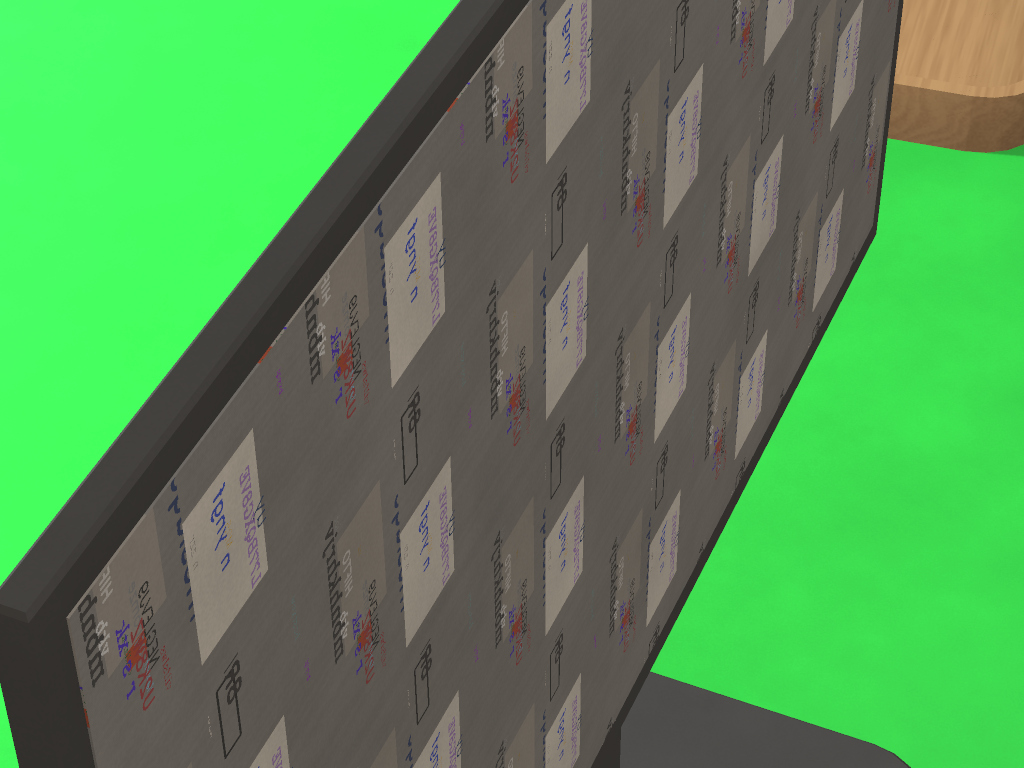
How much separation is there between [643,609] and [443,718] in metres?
0.17

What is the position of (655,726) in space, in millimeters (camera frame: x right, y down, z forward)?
(51, 122, 900)

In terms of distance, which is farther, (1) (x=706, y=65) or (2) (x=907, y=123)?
(2) (x=907, y=123)

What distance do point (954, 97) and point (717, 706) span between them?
359 mm

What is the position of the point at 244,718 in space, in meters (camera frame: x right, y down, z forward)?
(-0.050, 0.063, 0.474)

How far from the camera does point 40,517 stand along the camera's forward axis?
992mm

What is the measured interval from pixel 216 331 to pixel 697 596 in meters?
0.55

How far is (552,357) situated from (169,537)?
0.19 m

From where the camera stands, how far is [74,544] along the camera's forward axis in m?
0.39

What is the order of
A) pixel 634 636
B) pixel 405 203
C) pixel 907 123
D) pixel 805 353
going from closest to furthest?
pixel 405 203
pixel 634 636
pixel 805 353
pixel 907 123

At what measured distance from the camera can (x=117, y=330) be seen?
3.515 feet

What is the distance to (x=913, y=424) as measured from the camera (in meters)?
1.03

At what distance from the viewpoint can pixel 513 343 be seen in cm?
56.4

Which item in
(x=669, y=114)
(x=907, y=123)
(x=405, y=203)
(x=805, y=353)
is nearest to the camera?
(x=405, y=203)

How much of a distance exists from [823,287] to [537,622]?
26.4 centimetres

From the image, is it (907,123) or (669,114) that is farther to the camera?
(907,123)

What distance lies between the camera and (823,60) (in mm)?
776

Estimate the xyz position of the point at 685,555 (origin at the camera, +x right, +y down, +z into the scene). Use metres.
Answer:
(0.054, 0.053, 0.785)

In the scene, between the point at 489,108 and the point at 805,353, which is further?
the point at 805,353

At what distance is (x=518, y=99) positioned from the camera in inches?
20.57

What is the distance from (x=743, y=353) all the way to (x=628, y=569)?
9.6 centimetres

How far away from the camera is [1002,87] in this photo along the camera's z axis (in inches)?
44.86

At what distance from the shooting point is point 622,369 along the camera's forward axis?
65.6 cm
